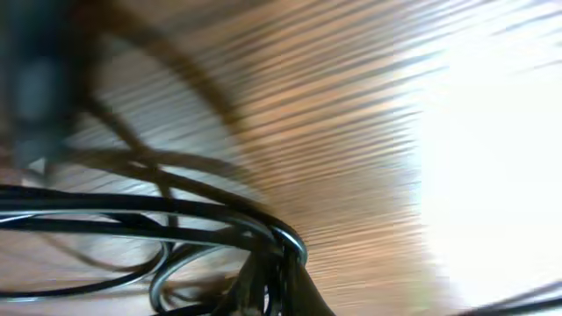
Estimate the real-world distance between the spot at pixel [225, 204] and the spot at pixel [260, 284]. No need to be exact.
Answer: 22 millimetres
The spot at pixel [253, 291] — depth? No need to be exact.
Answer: 64 millimetres
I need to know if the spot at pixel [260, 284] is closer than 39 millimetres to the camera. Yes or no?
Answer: no
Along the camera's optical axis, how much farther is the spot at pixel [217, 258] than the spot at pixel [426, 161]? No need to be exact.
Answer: 37 millimetres
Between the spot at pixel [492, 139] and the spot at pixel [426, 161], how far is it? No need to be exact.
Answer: 14 millimetres
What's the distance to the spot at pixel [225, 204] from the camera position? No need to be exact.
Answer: 77 millimetres
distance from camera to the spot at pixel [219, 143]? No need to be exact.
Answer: 62 millimetres
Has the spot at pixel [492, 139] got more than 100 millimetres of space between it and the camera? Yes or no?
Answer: no
